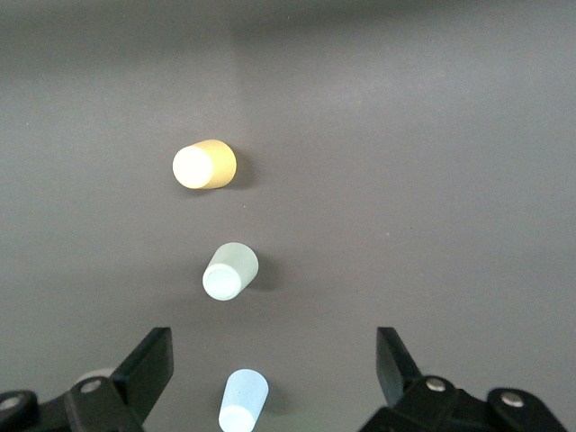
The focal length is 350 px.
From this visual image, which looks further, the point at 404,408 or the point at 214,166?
the point at 214,166

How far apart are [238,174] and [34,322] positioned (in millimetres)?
474

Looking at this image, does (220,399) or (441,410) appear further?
(220,399)

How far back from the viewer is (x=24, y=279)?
0.62 meters

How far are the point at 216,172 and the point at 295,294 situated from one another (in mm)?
242

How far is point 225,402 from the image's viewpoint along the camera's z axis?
552mm

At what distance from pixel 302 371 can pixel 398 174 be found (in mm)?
373

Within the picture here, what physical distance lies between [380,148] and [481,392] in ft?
1.48

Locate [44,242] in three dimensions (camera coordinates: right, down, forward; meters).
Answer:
(-0.427, 0.044, 0.599)

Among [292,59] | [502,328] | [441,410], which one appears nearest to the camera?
[441,410]

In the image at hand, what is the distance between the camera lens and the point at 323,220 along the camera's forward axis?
0.55 meters

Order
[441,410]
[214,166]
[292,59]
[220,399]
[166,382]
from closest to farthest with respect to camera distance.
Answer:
1. [441,410]
2. [166,382]
3. [214,166]
4. [292,59]
5. [220,399]

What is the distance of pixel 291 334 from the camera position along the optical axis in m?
0.60

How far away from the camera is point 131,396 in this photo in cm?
11.6

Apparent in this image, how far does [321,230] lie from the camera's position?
0.56 meters

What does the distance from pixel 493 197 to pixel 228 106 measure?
426mm

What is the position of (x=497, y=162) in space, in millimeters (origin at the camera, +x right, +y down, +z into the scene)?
(307, -82, 513)

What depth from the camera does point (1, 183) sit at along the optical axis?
58.4 centimetres

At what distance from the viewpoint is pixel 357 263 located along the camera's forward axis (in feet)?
1.84

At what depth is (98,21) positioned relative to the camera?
520 millimetres

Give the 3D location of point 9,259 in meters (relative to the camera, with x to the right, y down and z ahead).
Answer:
(-0.497, 0.075, 0.611)

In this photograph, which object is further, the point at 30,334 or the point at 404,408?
the point at 30,334

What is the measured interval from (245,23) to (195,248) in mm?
355
